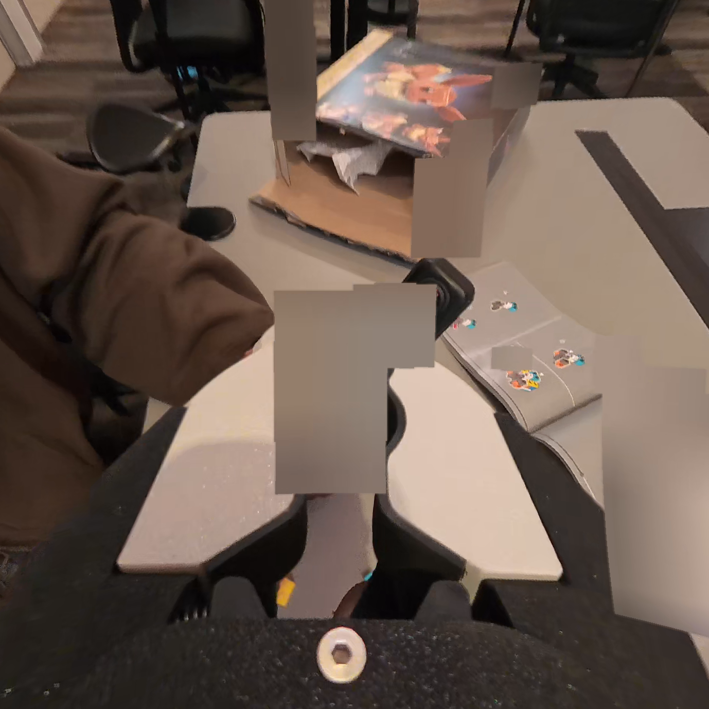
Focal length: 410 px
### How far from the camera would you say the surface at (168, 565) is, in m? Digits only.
0.061

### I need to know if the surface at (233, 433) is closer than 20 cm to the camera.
Yes

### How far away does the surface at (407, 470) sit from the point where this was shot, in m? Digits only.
0.080

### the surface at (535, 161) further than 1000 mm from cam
No

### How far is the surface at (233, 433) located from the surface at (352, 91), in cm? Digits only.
57.8

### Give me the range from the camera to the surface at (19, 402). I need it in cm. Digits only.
27.5

